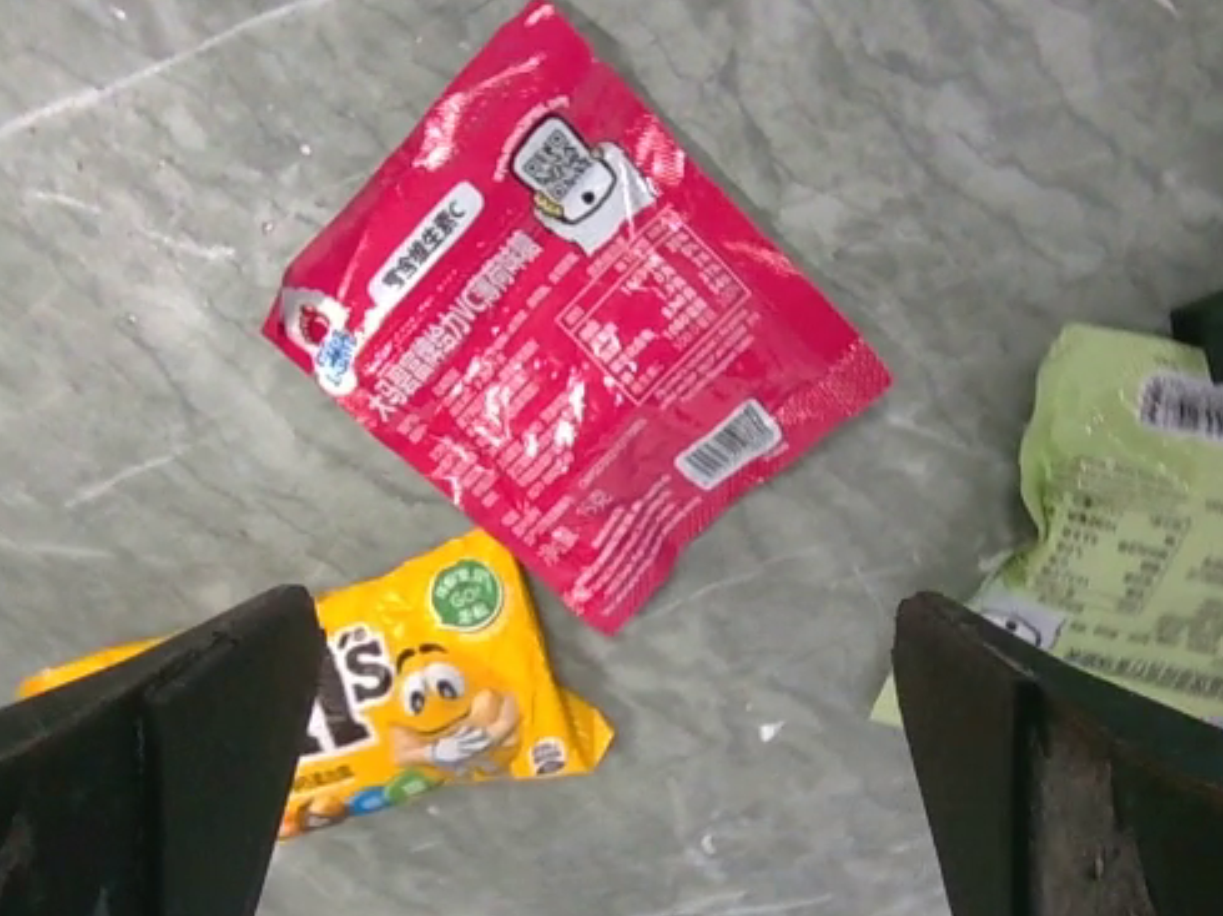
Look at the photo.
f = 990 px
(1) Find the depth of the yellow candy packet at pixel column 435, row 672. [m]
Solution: It's about 0.214 metres away.
